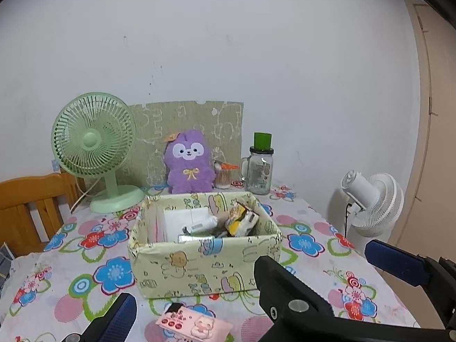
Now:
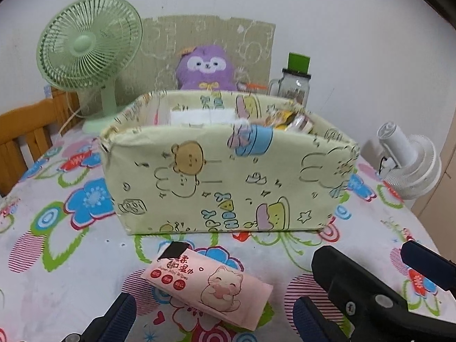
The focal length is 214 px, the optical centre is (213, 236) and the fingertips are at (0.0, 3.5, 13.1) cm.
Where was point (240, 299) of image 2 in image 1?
[212, 332]
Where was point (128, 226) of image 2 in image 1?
[145, 294]
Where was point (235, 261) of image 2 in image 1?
[210, 312]
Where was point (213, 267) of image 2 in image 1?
[197, 316]
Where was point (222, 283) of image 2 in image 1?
[202, 324]
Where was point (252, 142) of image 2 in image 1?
[212, 248]
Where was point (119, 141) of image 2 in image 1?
[142, 251]
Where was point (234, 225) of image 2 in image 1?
[209, 290]
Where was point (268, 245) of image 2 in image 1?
[231, 300]
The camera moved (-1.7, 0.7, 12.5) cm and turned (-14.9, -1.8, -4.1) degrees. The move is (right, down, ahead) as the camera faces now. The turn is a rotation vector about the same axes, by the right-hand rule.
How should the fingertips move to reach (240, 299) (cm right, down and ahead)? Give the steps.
Same point in image 1: (212, 332)
Lens distortion: too large to triangulate
Depth by eye ≈ 14.2 cm
Right of the camera ≈ 1.9 cm
Down from the camera ≈ 4.3 cm
Offset = (right, down, depth) - fingertips = (1.9, 4.3, 14.2) - (0.0, 3.5, 13.1) = (1.9, 0.8, 1.1) cm
Between the fingers? maybe
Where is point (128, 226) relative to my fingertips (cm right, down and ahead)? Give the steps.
Same point in image 1: (145, 294)
Lens distortion: too large to triangulate
Depth by eye ≈ 17.7 cm
Right of the camera ≈ -7.4 cm
Down from the camera ≈ -0.9 cm
Offset = (right, down, depth) - fingertips = (-7.4, -0.9, 17.7) - (0.0, 3.5, 13.1) = (-7.4, -4.4, 4.6) cm
Between the fingers? no
